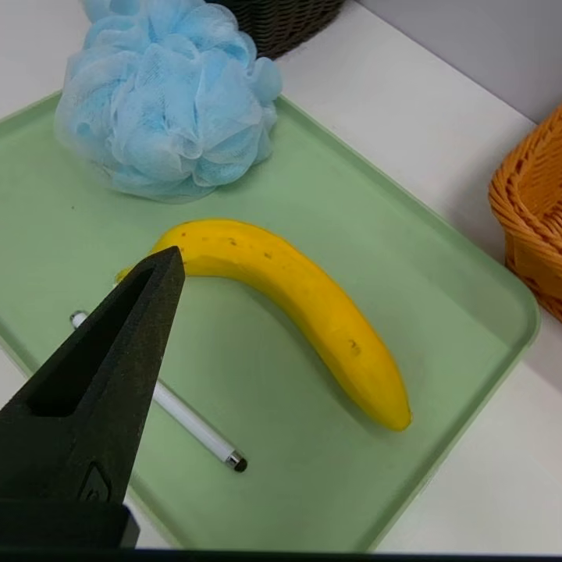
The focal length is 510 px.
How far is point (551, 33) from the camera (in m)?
0.40
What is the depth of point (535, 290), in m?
0.35
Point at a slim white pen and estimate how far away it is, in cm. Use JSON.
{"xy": [165, 400], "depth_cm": 28.7}
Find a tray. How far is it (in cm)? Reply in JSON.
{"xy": [26, 235], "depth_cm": 33.3}
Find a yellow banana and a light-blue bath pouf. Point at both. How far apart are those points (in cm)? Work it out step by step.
Yellow banana: at (228, 248), depth ~ 30.7 cm
Light-blue bath pouf: at (165, 110), depth ~ 28.3 cm
Gap in the image plane ~ 8.2 cm
Depth gap = 30.7 - 28.3 = 2.4 cm
Total distance = sqrt(gap in the image plane**2 + depth gap**2) = sqrt(8.2**2 + 2.4**2) = 8.5 cm
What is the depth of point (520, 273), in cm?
35.1
